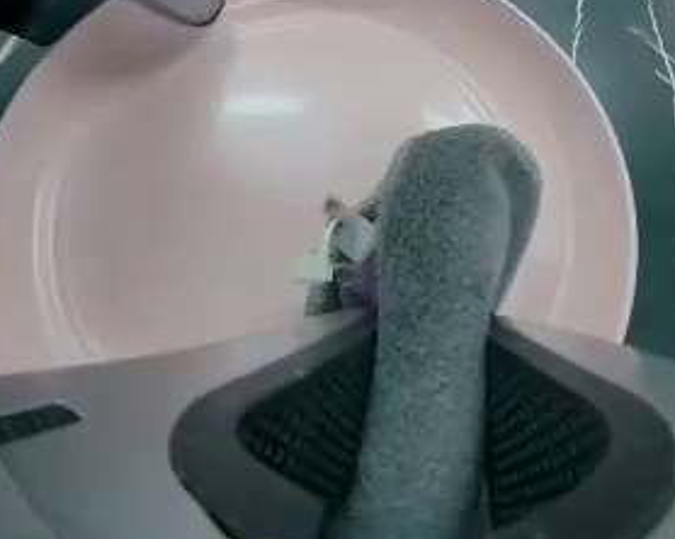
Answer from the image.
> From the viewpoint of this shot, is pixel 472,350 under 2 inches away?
no
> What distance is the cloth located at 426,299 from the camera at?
approx. 3.7 inches
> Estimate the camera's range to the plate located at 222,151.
approx. 6.1 inches
